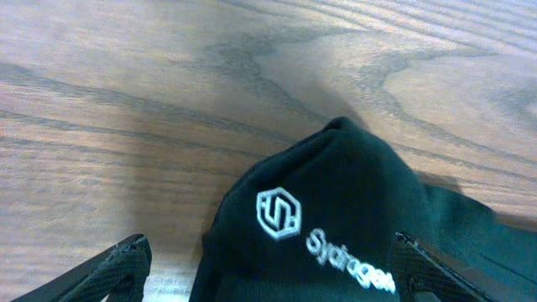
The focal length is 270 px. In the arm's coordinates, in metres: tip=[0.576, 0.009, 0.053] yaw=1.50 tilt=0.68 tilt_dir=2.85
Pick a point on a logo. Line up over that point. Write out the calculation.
Logo: pixel (278, 206)
Going straight down, the gripper lands at: (250, 233)
Offset right in the picture ≈ 0.010 m
Offset up in the picture ≈ 0.015 m
Picture right, in the arm's axes = (cos(yaw), sin(yaw)) = (cos(1.50), sin(1.50)) = (0.071, 0.997)
Picture up, in the arm's axes = (-sin(yaw), cos(yaw)) = (-0.997, 0.071)
Move = offset right * picture right + offset up * picture up = 0.010 * (0.071, 0.997) + 0.015 * (-0.997, 0.071) = (-0.014, 0.011) m
New position = tip + move = (0.576, 0.009) + (-0.014, 0.011) = (0.562, 0.020) m
Distance to move = sqrt((-0.014)^2 + 0.011^2) = 0.018 m
Lined up to begin with (within 0.02 m)? 0.018 < 0.02, so yes
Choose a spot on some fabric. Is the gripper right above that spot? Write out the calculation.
Fabric: pixel (315, 209)
Going straight down, the gripper lands at: (250, 233)
Offset right in the picture ≈ 0.028 m
Offset up in the picture ≈ 0.013 m
Picture right, in the arm's axes = (cos(yaw), sin(yaw)) = (cos(1.50), sin(1.50)) = (0.071, 0.997)
Picture up, in the arm's axes = (-sin(yaw), cos(yaw)) = (-0.997, 0.071)
Move = offset right * picture right + offset up * picture up = 0.028 * (0.071, 0.997) + 0.013 * (-0.997, 0.071) = (-0.011, 0.029) m
New position = tip + move = (0.576, 0.009) + (-0.011, 0.029) = (0.565, 0.038) m
Distance to move = sqrt((-0.011)^2 + 0.029^2) = 0.031 m
Lined up (within 0.02 m)? 0.031 >= 0.02, so no
